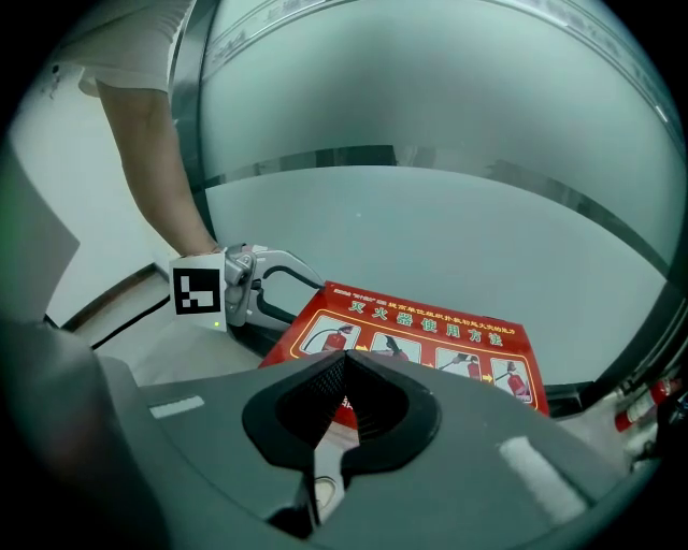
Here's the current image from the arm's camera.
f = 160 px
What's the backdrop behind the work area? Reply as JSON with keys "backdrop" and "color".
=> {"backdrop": "large smooth frosted-looking panel with darker bands", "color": "pale grey-green"}
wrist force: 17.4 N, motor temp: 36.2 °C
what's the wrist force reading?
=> 17.4 N
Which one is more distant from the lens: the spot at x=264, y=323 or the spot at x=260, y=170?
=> the spot at x=260, y=170
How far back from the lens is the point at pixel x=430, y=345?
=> about 18.1 centimetres
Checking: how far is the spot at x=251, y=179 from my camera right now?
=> about 38.0 centimetres
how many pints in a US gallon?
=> 8 pints
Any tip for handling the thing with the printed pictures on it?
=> Grip it by an edge and keep it steady so the printed face doesn't get scratched.
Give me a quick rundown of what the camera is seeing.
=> A gripper is in the foreground, with a red panel showing illustrated instructions in Chinese just beyond it. To the left, a person's arm reaches down to a second gripper-like device carrying a black and white square marker. Behind them is a large pale, frosted-looking panel with darker bands.
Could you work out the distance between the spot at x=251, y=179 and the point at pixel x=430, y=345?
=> about 54.9 centimetres
